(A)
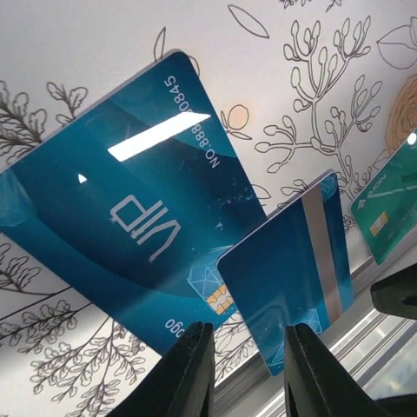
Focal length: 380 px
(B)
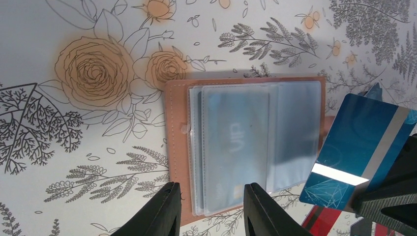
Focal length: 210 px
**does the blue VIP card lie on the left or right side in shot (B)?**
right

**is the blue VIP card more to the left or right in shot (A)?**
left

